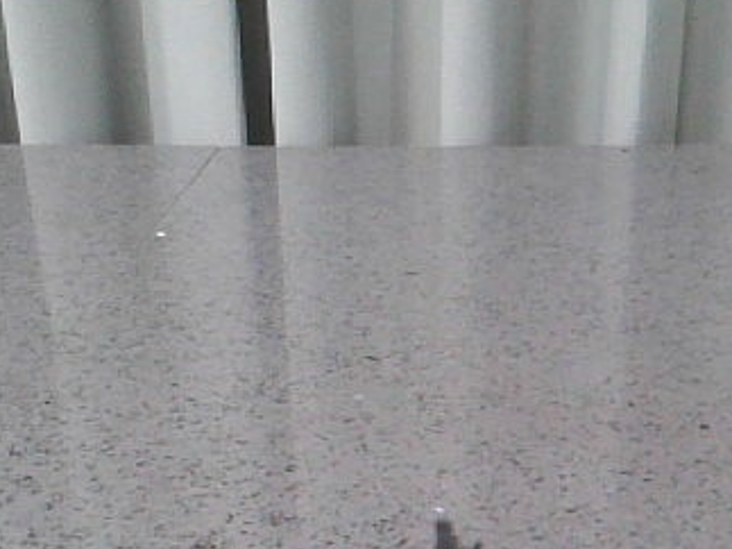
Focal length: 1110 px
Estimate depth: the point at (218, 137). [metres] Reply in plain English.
Looks like 0.772 m.
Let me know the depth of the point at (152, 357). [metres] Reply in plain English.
Close to 0.426 m.
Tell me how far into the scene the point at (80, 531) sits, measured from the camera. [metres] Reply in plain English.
Its depth is about 0.312 m.
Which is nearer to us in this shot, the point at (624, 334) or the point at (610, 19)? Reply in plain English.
the point at (624, 334)
